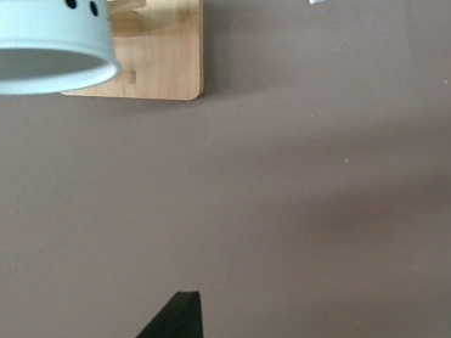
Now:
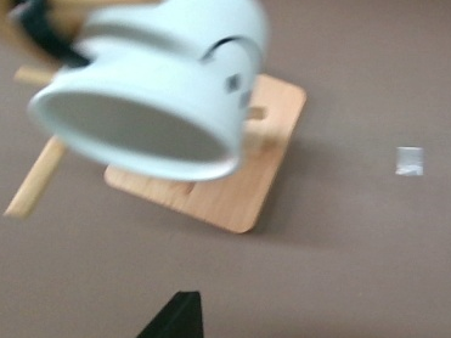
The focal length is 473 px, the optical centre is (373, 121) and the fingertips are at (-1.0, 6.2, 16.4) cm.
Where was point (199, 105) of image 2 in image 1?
[48, 34]
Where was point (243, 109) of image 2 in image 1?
[100, 16]
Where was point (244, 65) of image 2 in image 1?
out of view
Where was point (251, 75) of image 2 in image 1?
out of view
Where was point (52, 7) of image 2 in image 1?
out of view
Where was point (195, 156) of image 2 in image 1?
[87, 65]
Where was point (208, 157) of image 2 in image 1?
[94, 65]
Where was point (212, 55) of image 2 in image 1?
out of view
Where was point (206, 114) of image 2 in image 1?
[59, 39]
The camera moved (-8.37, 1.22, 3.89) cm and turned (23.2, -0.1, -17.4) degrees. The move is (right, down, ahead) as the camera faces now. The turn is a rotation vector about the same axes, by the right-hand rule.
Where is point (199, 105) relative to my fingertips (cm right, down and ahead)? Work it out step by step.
In image 1: (48, 34)
Lens distortion: small
With the camera's turn undone = (48, 34) rotated by (-23.2, 0.1, 17.4) degrees = (70, 134)
Parallax in x = 70 - 199 = -129 px
Pixels from centre = 70 - 373 = -303 px
Depth = (focal length * move right - pixels from centre * move ahead) / parallax = (473 * (-8.37) - (-303) * 3.89) / (-129) = (-3959.01 - (-1178.67)) / (-129) = -2780.34 / (-129) = 21.6 cm
Right of the camera = (x - centre x) * depth / focal length = (199 - 373) * 21.6 / 473 = -7.9 cm
Down from the camera = (y - centre y) * depth / focal length = (105 - 121) * 21.6 / 473 = -0.7 cm
From the fingertips = (right, down, depth) - fingertips = (-7.9, -0.7, 21.6) - (-1.0, 6.2, 16.4) = (-6.9, -6.9, 5.2) cm
Between the fingers? no
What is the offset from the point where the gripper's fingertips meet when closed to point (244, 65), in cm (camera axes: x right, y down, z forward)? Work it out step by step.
In image 1: out of view, so can't triangulate
Depth ≈ 23.8 cm
Right of the camera = (x - centre x) * depth / focal length = (244 - 373) * 23.8 / 473 = -6.5 cm
Down from the camera = (y - centre y) * depth / focal length = (65 - 121) * 23.8 / 473 = -2.8 cm
From the fingertips = (right, down, depth) - fingertips = (-6.5, -2.8, 23.8) - (-1.0, 6.2, 16.4) = (-5.5, -9.0, 7.4) cm
Between the fingers? no
